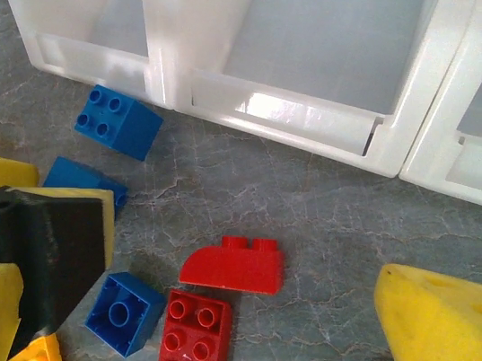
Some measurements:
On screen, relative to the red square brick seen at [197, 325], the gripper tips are higher.
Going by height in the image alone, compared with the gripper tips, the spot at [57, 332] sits lower.
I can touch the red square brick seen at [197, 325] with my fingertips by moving 0.001 metres left, 0.088 metres down and 0.054 metres forward.
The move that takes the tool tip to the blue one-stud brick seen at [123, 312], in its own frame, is 0.043 metres left, 0.097 metres down and 0.068 metres forward.
